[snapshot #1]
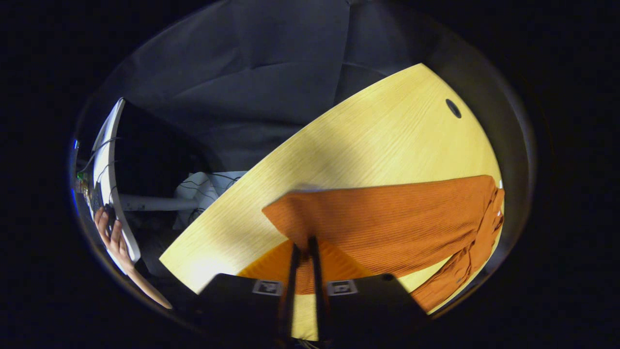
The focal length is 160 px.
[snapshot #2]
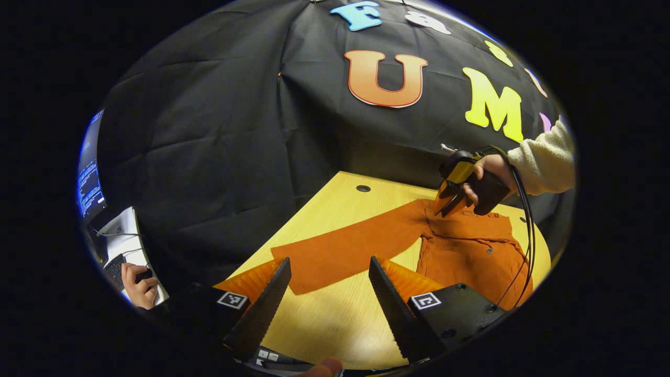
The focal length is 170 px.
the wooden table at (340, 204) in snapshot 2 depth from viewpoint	20.0 in
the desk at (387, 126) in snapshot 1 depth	6.5 in
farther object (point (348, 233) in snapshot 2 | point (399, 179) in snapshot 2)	point (399, 179) in snapshot 2
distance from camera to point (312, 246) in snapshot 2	13.2 in
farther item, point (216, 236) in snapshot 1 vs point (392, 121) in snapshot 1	point (392, 121) in snapshot 1
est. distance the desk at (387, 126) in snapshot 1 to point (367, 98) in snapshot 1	2.0 in
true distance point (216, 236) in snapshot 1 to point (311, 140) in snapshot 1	6.1 in
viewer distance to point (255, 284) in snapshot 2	3.6 in
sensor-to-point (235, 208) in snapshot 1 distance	5.5 in
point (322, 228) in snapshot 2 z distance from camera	15.7 in
